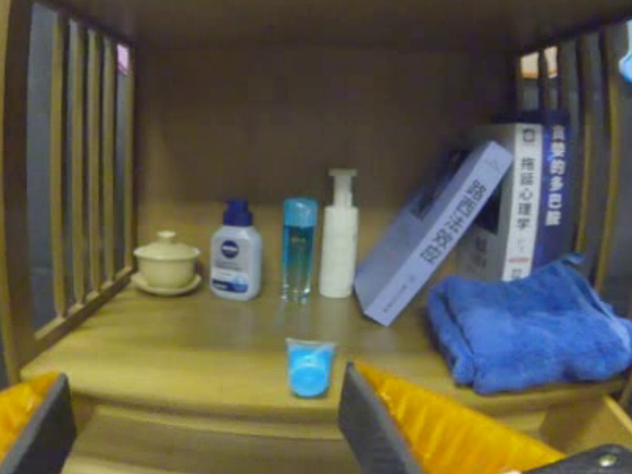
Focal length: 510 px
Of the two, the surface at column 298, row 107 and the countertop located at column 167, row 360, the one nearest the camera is the countertop located at column 167, row 360.
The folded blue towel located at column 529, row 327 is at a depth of 0.411 m.
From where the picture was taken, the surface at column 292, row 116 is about 0.681 m away.
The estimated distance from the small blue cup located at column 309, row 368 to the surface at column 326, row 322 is 0.181 m.
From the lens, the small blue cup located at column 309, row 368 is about 0.393 m away.
